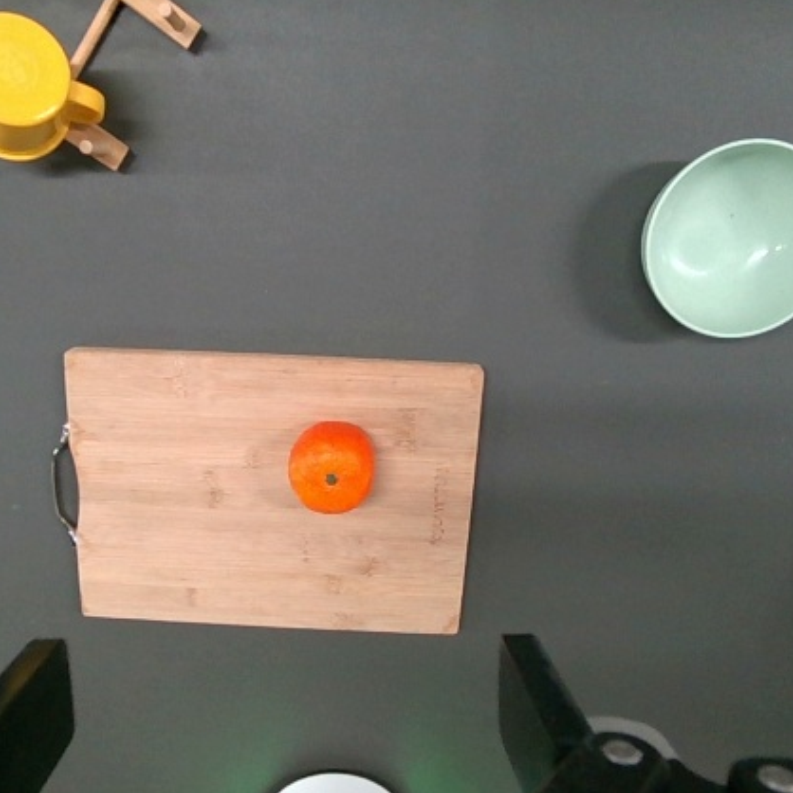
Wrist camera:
aligned with the orange within 29 millimeters? Return a boolean.
Answer:
true
How far must I translate sideways so my jaws align with the yellow cup?
Answer:
left: 180 millimeters
If the end effector travels 190 millimeters straight along where it's pointed, does it stop short of the orange? Return a boolean.
Answer:
true
From where this photo was taken, how far away is the yellow cup?
Answer:
439 millimeters
